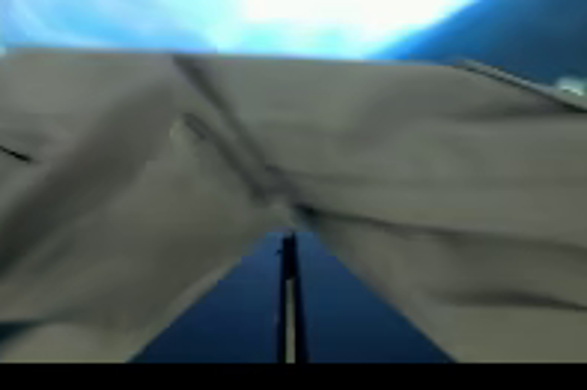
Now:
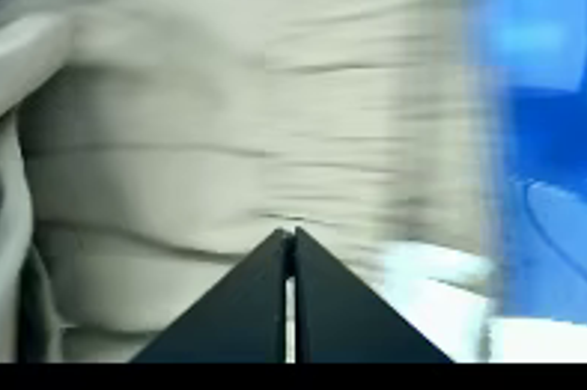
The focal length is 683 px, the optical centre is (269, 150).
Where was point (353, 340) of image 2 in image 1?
on the gripper
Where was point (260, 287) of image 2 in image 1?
on the gripper
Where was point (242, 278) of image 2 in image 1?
on the gripper
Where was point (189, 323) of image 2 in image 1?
on the gripper
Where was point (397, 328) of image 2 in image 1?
on the gripper
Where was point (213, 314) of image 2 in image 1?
on the gripper
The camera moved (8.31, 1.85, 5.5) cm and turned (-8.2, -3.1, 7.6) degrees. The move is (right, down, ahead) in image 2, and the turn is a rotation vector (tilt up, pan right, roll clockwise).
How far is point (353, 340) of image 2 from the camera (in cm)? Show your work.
In image 1: it moves with the camera, so can't triangulate
Depth ≈ 10.9 cm
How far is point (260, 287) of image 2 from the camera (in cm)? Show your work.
In image 1: it moves with the camera, so can't triangulate
Depth ≈ 13.0 cm
